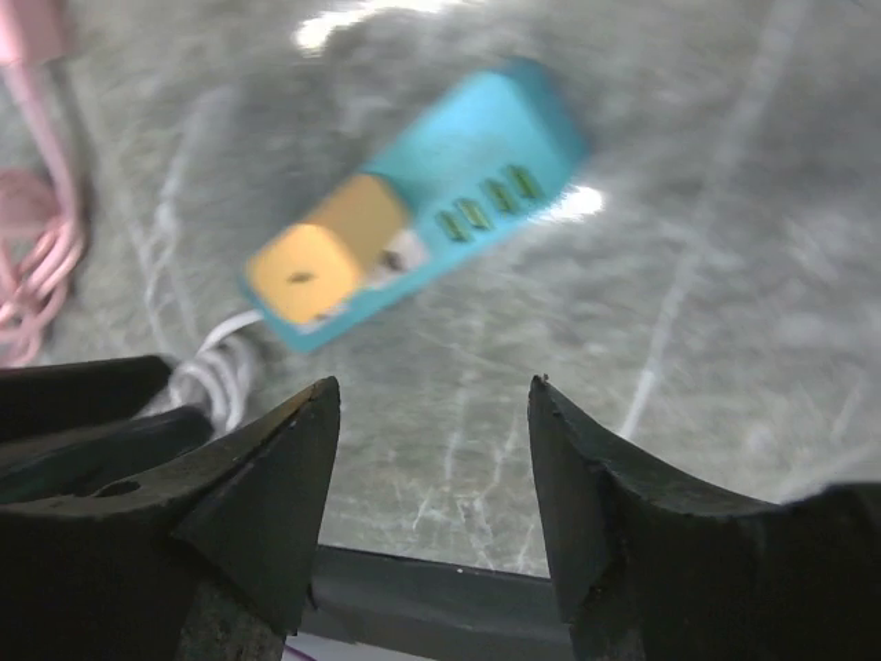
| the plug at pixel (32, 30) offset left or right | left by 177 millimetres |
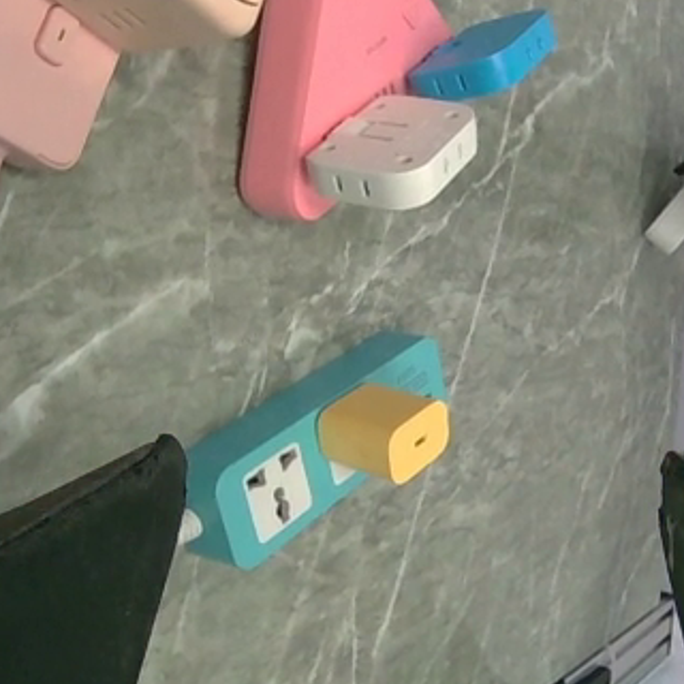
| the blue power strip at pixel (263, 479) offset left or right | left by 75 millimetres |
